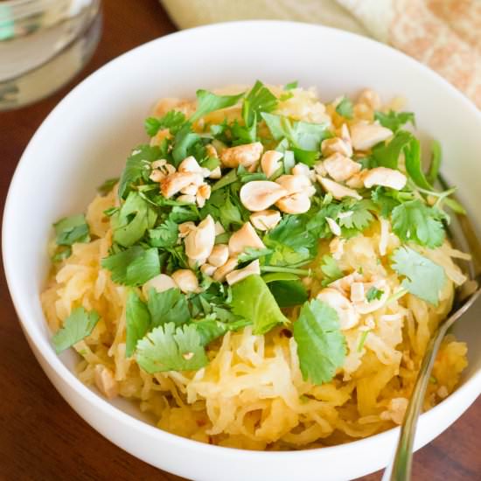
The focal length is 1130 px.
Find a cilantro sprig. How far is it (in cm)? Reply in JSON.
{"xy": [319, 342], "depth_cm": 31.7}
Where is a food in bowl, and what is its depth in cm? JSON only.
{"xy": [261, 270], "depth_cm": 32.9}
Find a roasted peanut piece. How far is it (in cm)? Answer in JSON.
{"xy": [261, 194], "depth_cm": 33.5}
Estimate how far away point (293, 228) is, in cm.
33.5
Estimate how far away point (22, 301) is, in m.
0.328
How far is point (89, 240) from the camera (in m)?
0.363
